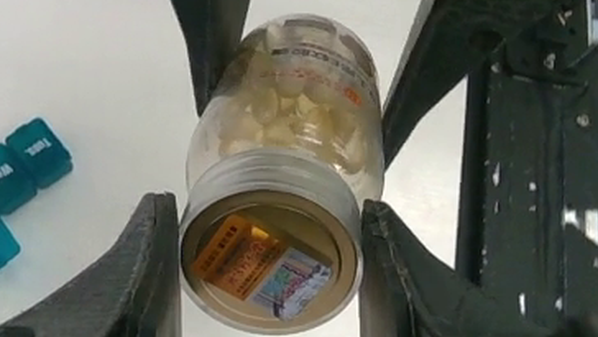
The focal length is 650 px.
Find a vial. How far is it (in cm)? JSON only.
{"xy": [286, 153], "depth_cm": 13.7}
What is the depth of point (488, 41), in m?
0.15
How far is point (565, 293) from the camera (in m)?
0.45
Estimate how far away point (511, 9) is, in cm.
13.4
